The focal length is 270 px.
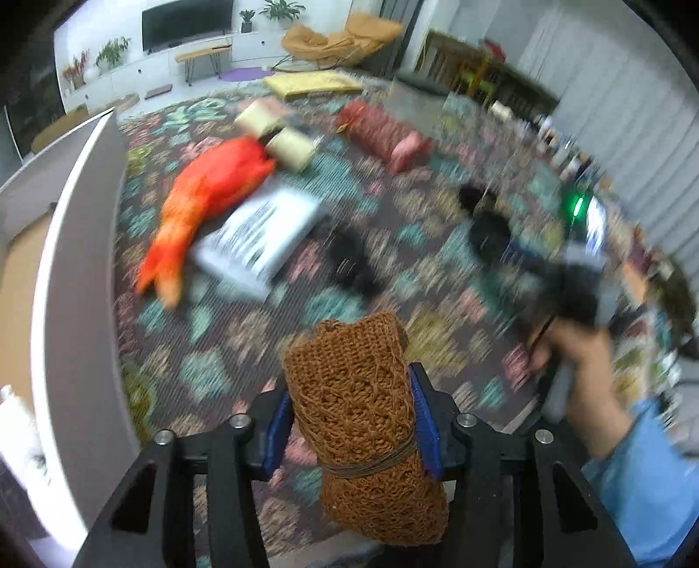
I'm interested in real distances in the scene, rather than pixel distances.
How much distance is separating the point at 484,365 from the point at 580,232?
15.0cm

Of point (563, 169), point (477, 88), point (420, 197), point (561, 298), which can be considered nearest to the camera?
point (561, 298)

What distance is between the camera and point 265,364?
0.19 m

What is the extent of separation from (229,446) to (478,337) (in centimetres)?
23.5

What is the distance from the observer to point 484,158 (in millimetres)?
430

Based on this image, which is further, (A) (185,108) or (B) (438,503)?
(A) (185,108)

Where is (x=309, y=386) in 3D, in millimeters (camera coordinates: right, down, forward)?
(-17, 34, 102)

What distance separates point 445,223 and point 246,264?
230 mm

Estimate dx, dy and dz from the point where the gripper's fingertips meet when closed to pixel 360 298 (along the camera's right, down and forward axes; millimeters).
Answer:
(6, -36, 103)

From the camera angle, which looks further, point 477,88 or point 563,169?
point 477,88

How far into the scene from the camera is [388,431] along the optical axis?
95 mm

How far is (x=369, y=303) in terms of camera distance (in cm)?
23.2

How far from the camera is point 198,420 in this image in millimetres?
158

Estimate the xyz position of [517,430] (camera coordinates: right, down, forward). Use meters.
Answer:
(0.160, 0.128, 0.205)

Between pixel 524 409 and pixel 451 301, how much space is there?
13.8cm

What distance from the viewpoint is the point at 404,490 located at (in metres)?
0.09

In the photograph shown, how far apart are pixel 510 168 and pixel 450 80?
6.600 ft

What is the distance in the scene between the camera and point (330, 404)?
0.324 ft

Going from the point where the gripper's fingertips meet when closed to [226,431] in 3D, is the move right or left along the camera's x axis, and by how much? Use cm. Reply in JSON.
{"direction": "left", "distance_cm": 3.9}

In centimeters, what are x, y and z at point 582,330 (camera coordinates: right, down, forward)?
(17.9, 2.4, 15.4)

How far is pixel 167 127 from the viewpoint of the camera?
0.998ft

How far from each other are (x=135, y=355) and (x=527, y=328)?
0.39m

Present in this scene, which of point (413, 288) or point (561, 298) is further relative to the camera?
point (413, 288)

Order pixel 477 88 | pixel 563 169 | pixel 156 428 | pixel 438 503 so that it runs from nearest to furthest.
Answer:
pixel 438 503 → pixel 156 428 → pixel 563 169 → pixel 477 88

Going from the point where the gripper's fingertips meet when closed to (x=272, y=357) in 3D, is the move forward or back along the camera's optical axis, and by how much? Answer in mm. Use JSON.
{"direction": "forward", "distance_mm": 64}

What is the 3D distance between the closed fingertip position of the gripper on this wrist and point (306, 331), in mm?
88

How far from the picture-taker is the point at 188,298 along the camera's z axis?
19.8 centimetres
